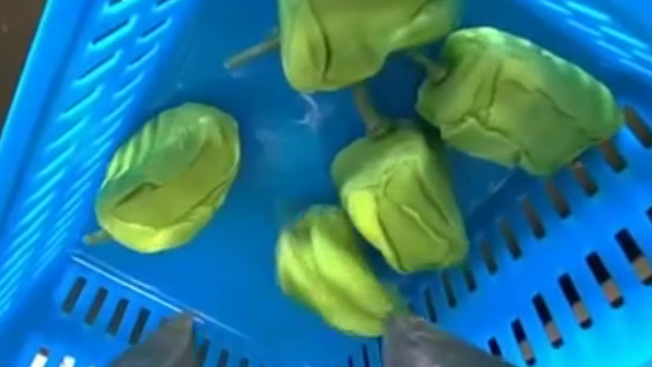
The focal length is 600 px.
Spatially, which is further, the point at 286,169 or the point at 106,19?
the point at 286,169

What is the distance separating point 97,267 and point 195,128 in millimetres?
69

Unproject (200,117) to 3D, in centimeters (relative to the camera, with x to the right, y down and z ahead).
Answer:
(-2.9, -1.5, 13.6)

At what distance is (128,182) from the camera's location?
135 mm

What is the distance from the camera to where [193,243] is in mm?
173

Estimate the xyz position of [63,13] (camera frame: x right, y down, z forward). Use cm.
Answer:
(-3.6, -2.3, 8.0)

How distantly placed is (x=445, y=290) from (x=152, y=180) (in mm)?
83

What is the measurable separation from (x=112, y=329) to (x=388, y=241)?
0.298 feet

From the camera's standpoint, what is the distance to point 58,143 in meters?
0.11

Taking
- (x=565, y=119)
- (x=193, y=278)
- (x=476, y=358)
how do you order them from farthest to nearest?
(x=193, y=278), (x=565, y=119), (x=476, y=358)

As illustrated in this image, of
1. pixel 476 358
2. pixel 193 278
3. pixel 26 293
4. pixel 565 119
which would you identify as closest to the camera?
pixel 476 358

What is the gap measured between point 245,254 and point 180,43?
0.215 feet

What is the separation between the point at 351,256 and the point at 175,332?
0.221 feet

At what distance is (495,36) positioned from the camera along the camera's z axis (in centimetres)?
12.3

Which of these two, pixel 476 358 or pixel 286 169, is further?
pixel 286 169

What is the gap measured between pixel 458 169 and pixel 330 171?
32mm

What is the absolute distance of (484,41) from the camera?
123mm

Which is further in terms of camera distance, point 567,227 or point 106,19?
point 567,227

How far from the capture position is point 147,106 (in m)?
0.15

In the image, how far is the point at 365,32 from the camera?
0.11m

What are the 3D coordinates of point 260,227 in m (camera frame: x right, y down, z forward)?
(-0.019, 0.012, 0.170)

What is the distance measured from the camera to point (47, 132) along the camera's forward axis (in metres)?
0.10

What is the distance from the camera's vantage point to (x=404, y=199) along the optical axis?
0.14 m
